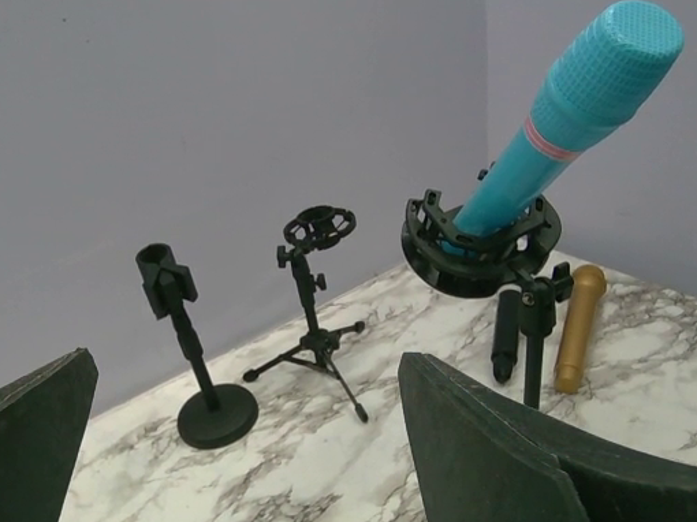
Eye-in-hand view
side-to-side offset of the turquoise microphone from fingertips
[A] 150 mm right [B] 150 mm left
[A] 150 mm right
What distance along the pointing axis separates the jaws from the turquoise microphone?
[A] 148 mm [B] 265 mm
[A] 148 mm
